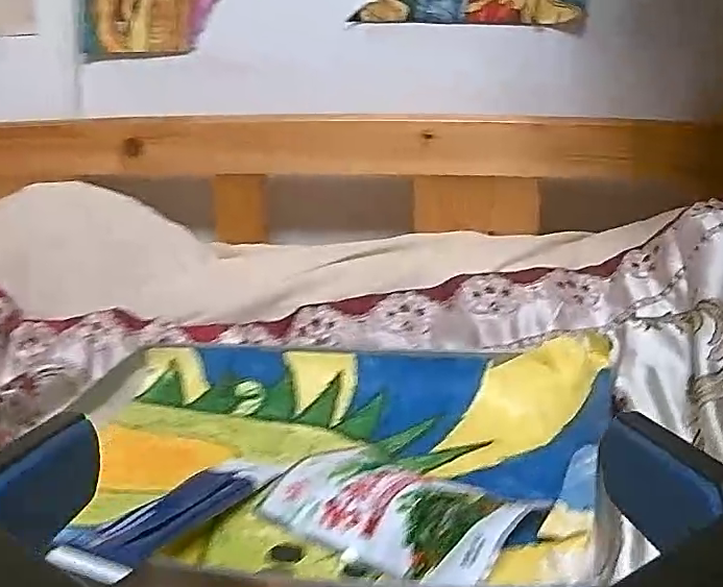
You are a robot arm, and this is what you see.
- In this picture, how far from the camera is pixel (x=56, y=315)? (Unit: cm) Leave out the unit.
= 67.0
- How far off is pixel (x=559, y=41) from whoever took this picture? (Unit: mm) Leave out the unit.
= 734
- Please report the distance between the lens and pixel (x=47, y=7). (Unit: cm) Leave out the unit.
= 75.4
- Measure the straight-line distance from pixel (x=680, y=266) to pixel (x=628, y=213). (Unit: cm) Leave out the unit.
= 16.0
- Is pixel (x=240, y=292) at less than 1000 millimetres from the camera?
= yes
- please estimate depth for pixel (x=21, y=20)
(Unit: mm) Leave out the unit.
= 760
